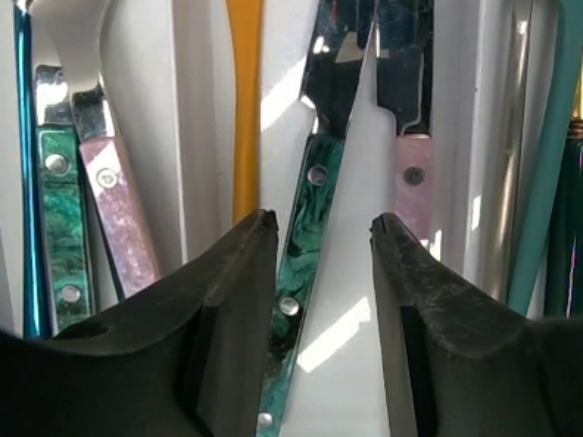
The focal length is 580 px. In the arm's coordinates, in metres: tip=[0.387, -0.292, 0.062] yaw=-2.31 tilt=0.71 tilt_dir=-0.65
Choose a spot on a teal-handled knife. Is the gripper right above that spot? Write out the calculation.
Teal-handled knife: pixel (343, 19)
Going straight down, the gripper lands at: (335, 189)
Error right in the image ≈ 0.004 m
Error up in the image ≈ 0.052 m
Image right, in the arm's axes = (cos(yaw), sin(yaw)) = (cos(-2.31), sin(-2.31)) = (-0.674, -0.739)
Image up, in the arm's axes = (-sin(yaw), cos(yaw)) = (0.739, -0.674)
Move = error right * image right + error up * image up = 0.004 * (-0.674, -0.739) + 0.052 * (0.739, -0.674) = (0.036, -0.038) m
New position = tip + move = (0.387, -0.292) + (0.036, -0.038) = (0.423, -0.330) m
Distance to move = sqrt(0.036^2 + (-0.038)^2) = 0.052 m
Lined up (within 0.02 m)? 0.052 >= 0.02, so no
